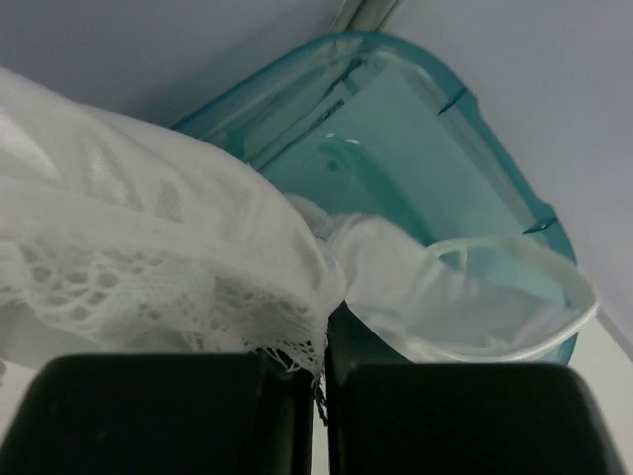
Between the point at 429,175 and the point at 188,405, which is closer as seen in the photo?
the point at 188,405

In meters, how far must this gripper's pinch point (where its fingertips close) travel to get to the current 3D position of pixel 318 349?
0.065

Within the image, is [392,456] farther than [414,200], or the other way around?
[414,200]

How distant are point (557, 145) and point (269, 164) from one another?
0.681 ft

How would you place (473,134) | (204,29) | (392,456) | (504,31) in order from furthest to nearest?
(473,134)
(504,31)
(204,29)
(392,456)

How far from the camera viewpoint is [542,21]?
8.91 inches

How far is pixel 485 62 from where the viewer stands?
27.2cm

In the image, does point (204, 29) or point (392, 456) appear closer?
point (392, 456)

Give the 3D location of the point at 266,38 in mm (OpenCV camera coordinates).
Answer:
(-33, -120, 230)

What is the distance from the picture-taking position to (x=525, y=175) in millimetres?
316

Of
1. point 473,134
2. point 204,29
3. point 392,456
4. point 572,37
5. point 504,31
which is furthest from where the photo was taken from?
point 473,134

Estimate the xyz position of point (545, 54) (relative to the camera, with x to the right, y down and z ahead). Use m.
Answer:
(0.139, -0.115, 0.238)

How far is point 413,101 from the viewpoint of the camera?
0.308m

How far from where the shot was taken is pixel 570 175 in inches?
11.26

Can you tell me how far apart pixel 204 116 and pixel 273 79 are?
0.048 m

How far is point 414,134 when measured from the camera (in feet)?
1.025

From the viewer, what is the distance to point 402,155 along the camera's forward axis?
30.9cm

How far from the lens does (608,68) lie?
0.717ft

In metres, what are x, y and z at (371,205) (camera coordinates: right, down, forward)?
(0.038, -0.026, 0.299)

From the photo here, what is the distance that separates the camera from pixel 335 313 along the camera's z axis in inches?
4.22

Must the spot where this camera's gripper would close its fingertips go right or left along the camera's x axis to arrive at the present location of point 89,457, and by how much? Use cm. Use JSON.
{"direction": "left", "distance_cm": 1.7}

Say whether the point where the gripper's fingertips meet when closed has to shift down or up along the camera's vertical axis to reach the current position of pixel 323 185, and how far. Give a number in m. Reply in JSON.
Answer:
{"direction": "up", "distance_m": 0.059}

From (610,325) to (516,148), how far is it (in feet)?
0.666

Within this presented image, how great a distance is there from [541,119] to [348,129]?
138 millimetres

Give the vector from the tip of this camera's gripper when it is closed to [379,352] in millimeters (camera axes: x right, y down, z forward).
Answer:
(14, 5, -68)

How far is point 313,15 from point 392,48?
0.068 meters

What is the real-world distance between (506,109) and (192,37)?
0.732 feet
